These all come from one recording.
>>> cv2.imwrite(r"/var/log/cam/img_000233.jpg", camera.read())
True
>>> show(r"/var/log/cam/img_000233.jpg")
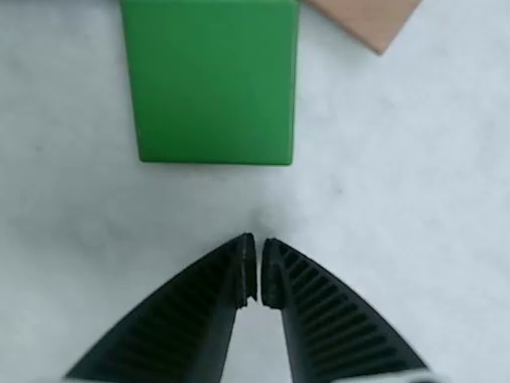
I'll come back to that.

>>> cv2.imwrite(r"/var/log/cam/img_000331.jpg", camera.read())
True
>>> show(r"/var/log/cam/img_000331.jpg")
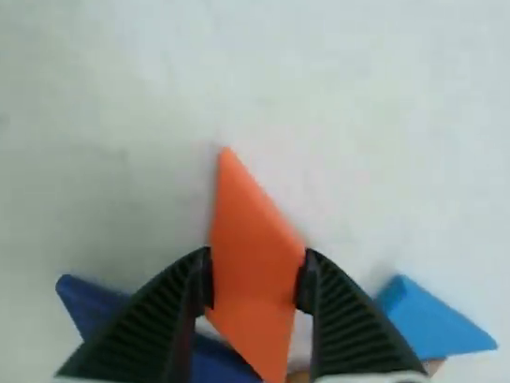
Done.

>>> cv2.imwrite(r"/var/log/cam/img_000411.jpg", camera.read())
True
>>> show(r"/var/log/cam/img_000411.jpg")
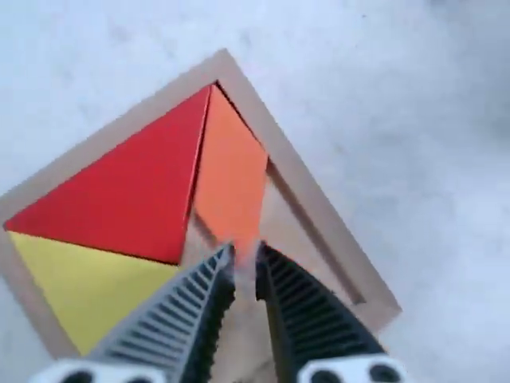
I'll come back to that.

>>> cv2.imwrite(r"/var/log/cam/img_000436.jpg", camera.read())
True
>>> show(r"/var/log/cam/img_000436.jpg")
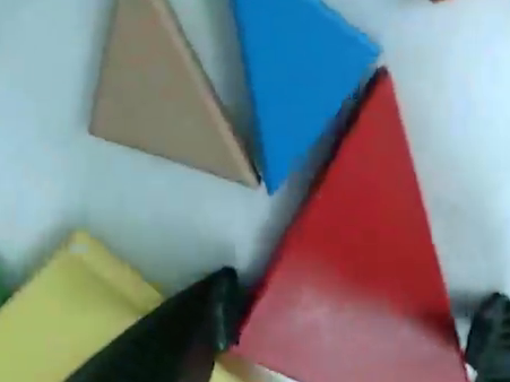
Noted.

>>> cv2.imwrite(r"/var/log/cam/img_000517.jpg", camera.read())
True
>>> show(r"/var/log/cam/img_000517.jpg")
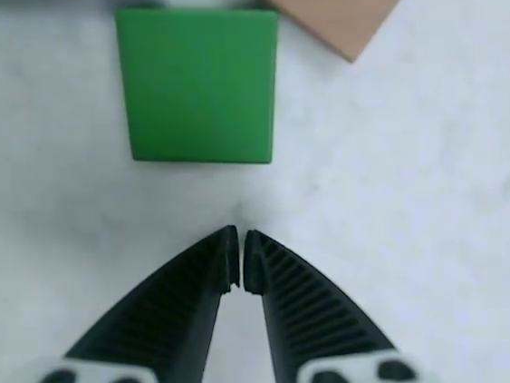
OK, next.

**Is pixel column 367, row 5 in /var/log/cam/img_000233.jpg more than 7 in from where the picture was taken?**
no

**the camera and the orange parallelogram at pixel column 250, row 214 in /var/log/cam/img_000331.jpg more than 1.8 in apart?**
yes

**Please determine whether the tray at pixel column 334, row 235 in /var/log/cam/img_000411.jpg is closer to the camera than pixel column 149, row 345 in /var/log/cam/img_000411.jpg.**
no

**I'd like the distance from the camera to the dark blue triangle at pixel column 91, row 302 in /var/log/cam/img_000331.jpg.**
Somewhere near 4.6 in.

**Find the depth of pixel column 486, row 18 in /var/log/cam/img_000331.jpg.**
Roughly 3.8 in from the viewpoint.

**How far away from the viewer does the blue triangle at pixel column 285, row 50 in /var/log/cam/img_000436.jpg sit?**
That's 3.5 in.

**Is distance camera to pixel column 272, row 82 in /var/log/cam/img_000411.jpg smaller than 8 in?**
yes

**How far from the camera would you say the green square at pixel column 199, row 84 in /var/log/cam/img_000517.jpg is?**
Around 3.8 in.

